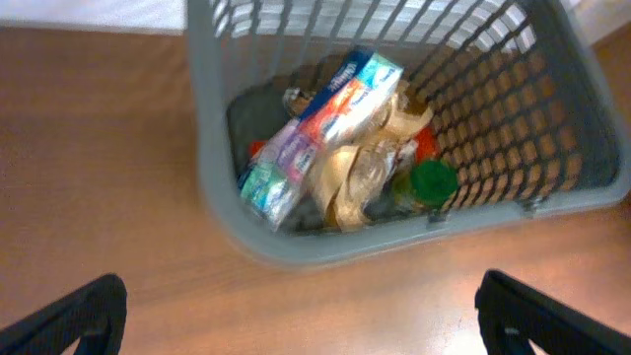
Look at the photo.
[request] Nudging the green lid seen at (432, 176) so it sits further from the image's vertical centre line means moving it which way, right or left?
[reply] right
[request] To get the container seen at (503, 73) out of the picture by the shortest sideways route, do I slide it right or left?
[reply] right
